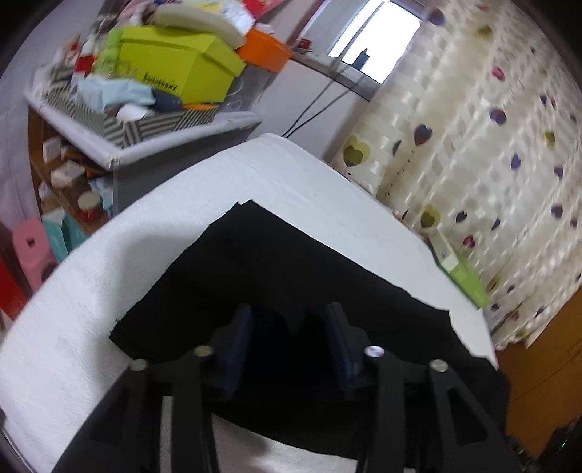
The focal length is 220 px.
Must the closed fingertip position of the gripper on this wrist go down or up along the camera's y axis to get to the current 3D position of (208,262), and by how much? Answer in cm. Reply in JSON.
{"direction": "up", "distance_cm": 2.6}

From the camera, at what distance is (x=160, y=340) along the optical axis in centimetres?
9.9

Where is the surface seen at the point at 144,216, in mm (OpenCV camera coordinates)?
(-112, -27, 149)

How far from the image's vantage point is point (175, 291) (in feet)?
0.409

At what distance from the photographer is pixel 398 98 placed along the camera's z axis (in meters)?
0.353

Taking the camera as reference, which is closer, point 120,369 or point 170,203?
point 120,369

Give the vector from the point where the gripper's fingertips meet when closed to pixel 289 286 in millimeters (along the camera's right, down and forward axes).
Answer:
(2, -7, 41)

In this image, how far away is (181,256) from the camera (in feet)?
0.474

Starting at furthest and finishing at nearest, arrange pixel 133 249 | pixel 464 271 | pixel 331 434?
pixel 464 271 > pixel 133 249 > pixel 331 434

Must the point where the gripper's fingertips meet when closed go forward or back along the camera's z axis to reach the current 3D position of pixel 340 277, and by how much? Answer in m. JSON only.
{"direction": "forward", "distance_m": 0.079}

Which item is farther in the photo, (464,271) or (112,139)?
(464,271)

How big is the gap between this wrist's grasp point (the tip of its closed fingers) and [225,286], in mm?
45

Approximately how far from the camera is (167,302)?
0.384ft

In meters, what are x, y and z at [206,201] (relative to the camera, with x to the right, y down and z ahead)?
(-0.075, -0.046, 0.196)

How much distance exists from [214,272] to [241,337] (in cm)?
7.3

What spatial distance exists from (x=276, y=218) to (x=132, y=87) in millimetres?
284

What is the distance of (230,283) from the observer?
14.8 cm

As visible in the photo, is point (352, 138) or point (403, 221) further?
point (403, 221)

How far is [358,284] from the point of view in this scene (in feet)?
0.708

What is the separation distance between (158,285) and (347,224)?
0.858ft

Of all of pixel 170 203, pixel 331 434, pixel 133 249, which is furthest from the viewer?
pixel 170 203

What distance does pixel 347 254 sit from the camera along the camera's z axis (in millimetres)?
259

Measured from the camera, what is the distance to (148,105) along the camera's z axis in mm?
224

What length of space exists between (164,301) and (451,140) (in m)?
0.626

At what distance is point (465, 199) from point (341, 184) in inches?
16.37

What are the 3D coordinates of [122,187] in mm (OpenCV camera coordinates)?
(-239, -91, 251)

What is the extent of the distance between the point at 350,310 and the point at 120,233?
0.196 m
